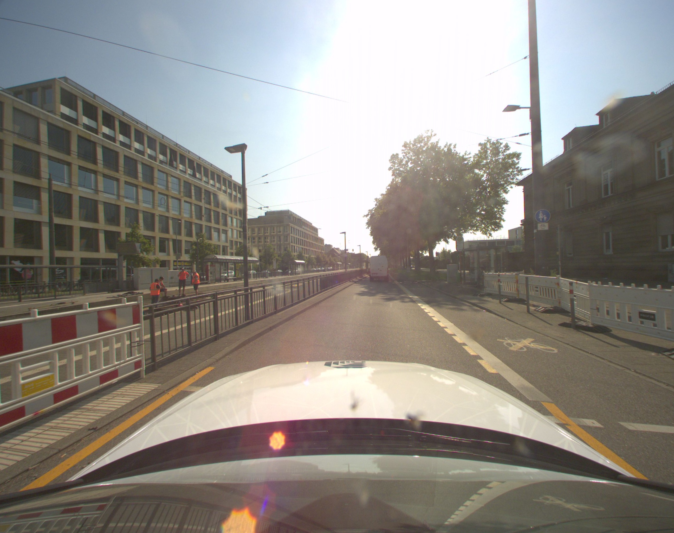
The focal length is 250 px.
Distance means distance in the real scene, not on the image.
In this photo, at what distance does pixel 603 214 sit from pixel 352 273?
19734 millimetres

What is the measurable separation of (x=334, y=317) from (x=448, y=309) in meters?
4.29

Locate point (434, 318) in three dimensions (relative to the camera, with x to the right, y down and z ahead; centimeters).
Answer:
(274, 155, 747)

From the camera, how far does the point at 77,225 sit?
3038cm

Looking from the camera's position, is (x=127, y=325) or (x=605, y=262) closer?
(x=127, y=325)

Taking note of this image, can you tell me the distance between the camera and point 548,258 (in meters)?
23.0

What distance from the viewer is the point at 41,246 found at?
27322mm

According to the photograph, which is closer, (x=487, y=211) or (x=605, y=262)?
(x=605, y=262)

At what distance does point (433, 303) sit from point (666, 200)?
566 inches

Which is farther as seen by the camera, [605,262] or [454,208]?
[454,208]

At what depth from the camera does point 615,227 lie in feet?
53.3

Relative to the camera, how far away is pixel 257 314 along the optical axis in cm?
788

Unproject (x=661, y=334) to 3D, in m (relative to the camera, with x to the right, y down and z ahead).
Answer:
(5.88, 1.27, 4.64)

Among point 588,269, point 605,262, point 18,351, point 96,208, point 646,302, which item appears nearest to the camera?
point 18,351

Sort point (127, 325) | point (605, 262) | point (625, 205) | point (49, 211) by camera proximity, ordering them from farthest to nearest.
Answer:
point (49, 211)
point (605, 262)
point (625, 205)
point (127, 325)

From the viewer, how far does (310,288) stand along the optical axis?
37.9ft

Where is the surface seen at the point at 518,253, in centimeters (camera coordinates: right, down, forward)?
(1992, -131, 2837)

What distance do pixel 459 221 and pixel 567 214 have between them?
14414 mm

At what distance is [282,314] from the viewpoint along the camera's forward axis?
762 cm

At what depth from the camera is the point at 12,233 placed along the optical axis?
25.0 meters

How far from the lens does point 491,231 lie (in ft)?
117

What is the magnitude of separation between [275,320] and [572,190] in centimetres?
2555

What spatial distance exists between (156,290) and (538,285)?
17.8 meters
